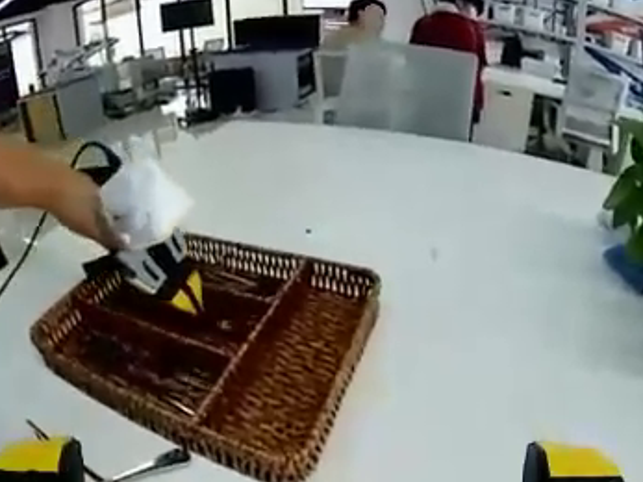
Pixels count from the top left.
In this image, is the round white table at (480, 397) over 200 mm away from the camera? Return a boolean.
true
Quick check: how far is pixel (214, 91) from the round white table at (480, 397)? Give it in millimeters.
approximately 4731 mm
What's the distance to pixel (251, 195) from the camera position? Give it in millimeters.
approximately 742 mm
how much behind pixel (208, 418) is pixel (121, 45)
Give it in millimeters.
approximately 4831 mm
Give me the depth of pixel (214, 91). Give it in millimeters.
approximately 4399 mm
